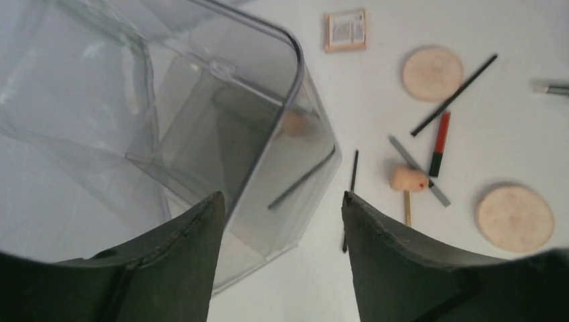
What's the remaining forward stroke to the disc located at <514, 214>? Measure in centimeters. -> About 11.3 cm.
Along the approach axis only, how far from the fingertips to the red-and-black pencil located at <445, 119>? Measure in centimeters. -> 24.9 cm along the approach axis.
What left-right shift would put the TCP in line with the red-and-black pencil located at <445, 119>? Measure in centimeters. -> Roughly 24.7 cm to the right.
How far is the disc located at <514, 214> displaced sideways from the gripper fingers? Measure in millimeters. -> Maybe 319 mm to the right.
